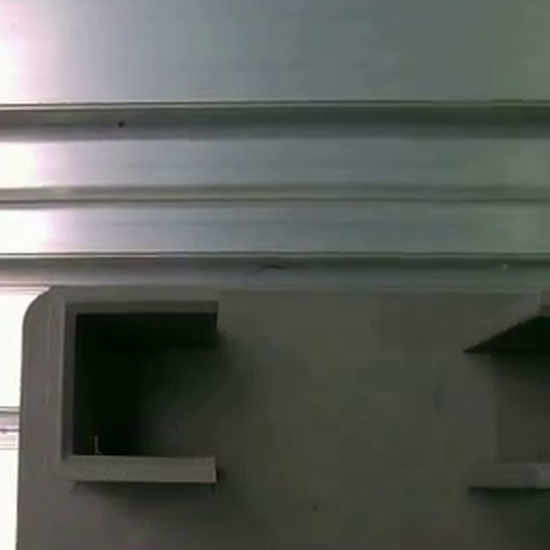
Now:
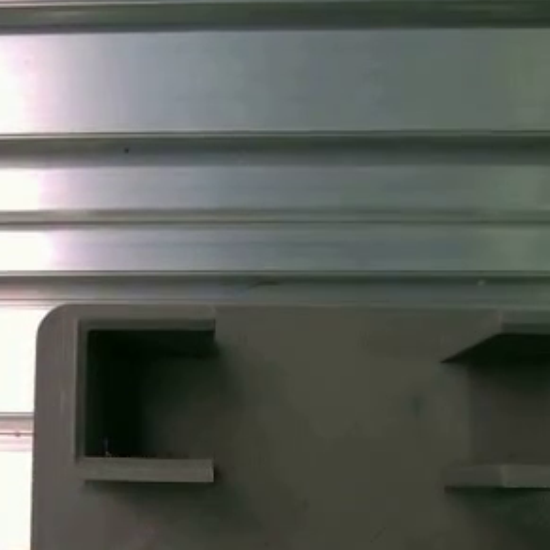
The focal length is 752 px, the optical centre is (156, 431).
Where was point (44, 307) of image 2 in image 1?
[31, 292]
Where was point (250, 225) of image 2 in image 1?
[255, 204]
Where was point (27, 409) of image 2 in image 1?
[13, 403]
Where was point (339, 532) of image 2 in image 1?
[352, 536]
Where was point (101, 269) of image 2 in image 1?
[92, 251]
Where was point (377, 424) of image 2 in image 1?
[393, 419]
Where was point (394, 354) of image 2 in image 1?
[412, 342]
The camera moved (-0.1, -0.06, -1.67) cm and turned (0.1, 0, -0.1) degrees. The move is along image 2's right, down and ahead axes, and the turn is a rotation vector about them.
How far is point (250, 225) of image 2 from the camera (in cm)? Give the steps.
Same point in image 1: (255, 204)
Lens distortion: small
Without the rotation = (255, 204) rotated by (-0.1, 0, 0.1) degrees = (255, 206)
Shift in y = 206 - 225 = -19 px
Pixels from centre = 206 - 431 = -225 px
Depth = (focal length × move down - pixels from centre × move ahead) / shift = (752 × (-0.06) - (-225) × (-1.67)) / (-19) = (-45.12 - 375.75) / (-19) = -420.87 / (-19) = 22.2 cm
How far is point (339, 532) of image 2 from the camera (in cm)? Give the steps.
Same point in image 1: (352, 536)
Lens distortion: small
Without the rotation = (352, 536) rotated by (-0.1, 0, 0.1) degrees = (352, 538)
Shift in x = 352 - 339 = 13 px
Pixels from centre = 352 - 156 = 196 px
Depth = (focal length × move right - pixels from centre × move ahead) / shift = (752 × (-0.1) - 196 × (-1.67)) / 13 = (-75.2 - (-327.32)) / 13 = 252.12 / 13 = 19.4 cm
